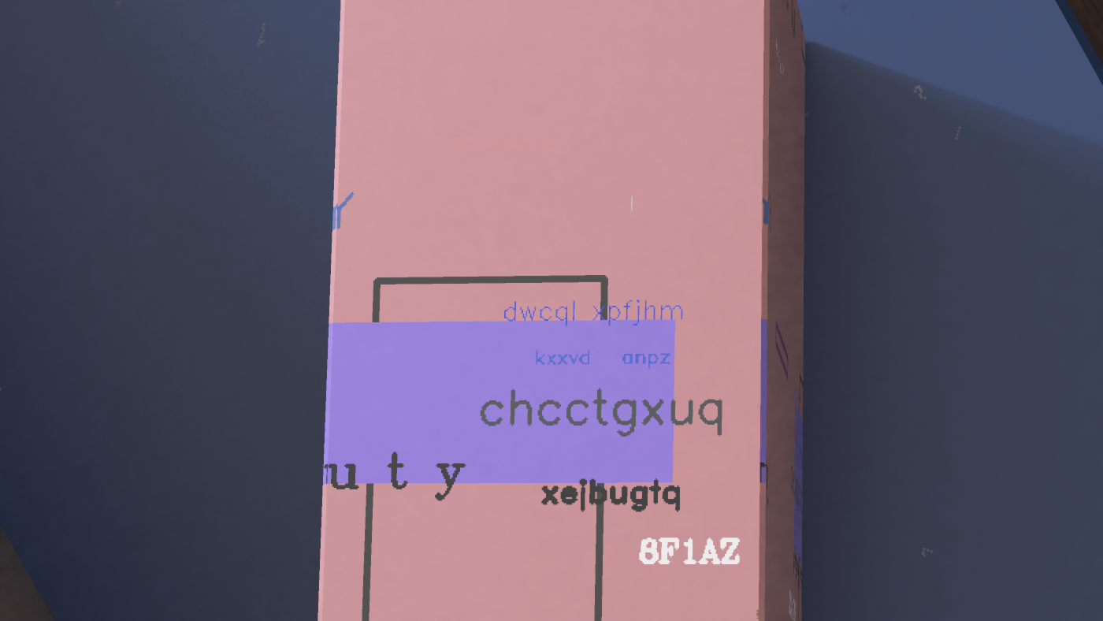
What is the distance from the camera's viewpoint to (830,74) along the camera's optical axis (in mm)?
600

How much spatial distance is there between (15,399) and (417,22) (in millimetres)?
121

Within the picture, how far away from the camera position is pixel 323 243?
605mm

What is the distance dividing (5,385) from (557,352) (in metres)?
0.13

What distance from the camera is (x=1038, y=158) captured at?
0.59 m

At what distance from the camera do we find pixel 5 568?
58.2 cm

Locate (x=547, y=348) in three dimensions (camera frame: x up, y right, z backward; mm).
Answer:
(-6, -1, -515)

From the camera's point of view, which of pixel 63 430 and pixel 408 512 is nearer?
pixel 408 512

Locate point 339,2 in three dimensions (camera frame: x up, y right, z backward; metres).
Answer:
(0.054, -0.037, -0.615)

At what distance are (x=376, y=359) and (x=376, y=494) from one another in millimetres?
20

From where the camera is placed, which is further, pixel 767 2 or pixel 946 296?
pixel 946 296

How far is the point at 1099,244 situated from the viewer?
0.59 metres

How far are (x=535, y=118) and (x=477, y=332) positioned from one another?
0.03 metres

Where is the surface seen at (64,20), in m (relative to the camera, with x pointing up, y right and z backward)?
(0.051, -0.086, -0.621)

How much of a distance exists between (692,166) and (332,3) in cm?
11.8

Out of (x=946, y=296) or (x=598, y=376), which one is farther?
(x=946, y=296)

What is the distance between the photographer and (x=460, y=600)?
509 mm

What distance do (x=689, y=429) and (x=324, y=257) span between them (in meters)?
0.12

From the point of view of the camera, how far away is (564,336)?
516 mm

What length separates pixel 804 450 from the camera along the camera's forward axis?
1.922ft

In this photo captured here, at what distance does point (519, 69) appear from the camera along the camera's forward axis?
1.725 ft
